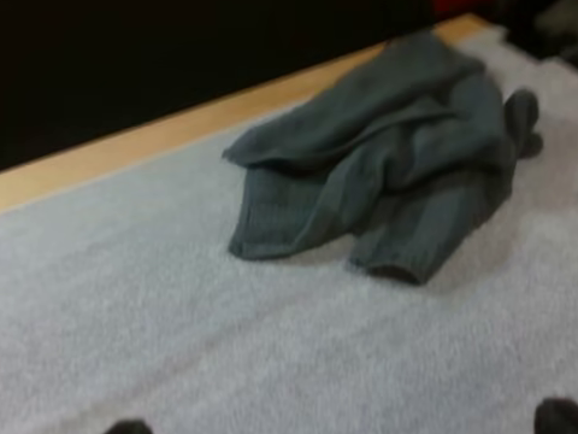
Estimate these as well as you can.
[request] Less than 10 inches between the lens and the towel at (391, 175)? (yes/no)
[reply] no
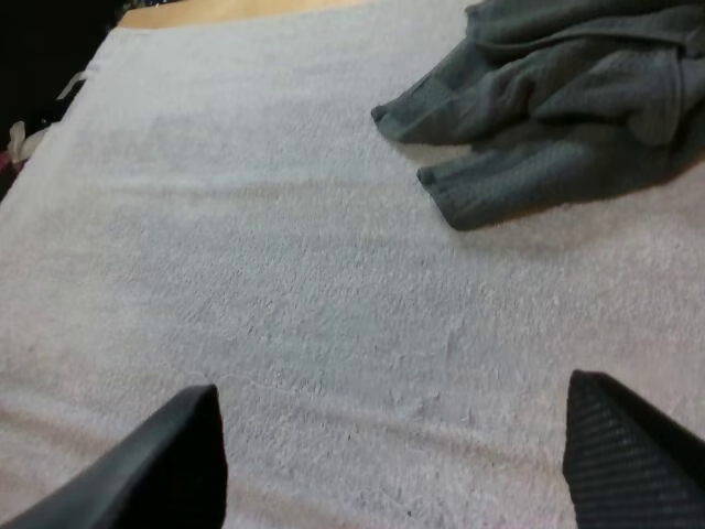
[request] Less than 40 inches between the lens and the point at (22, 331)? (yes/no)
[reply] yes
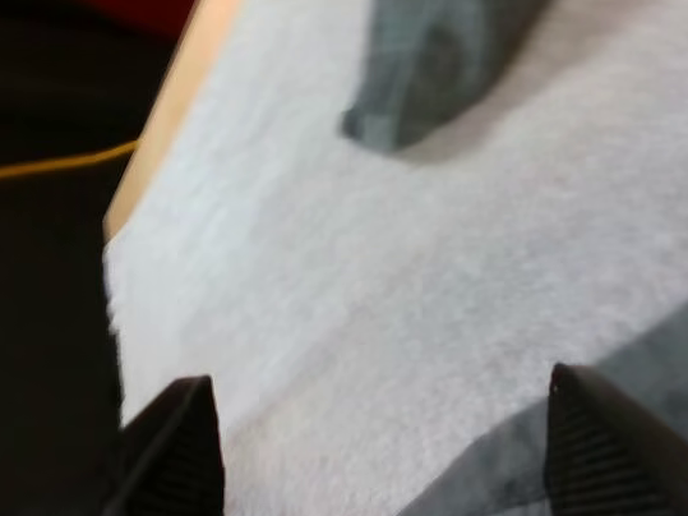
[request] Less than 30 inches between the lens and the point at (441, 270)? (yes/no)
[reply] yes
